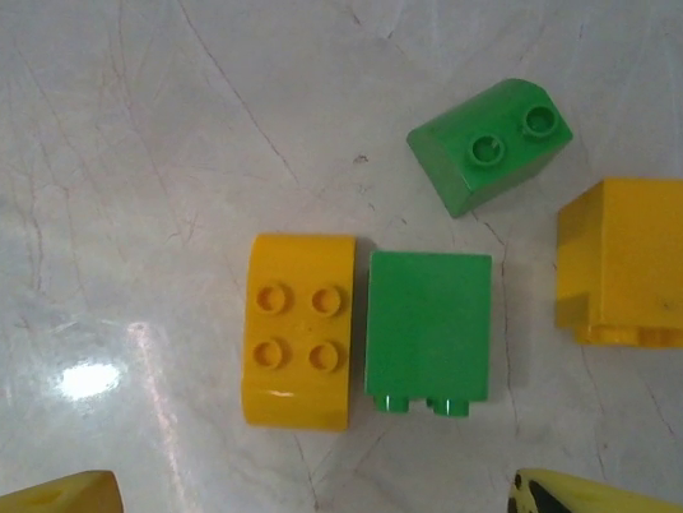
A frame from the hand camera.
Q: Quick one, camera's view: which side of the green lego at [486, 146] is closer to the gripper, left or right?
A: left
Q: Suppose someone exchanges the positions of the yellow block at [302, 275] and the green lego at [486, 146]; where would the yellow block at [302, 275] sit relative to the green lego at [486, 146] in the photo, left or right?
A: right
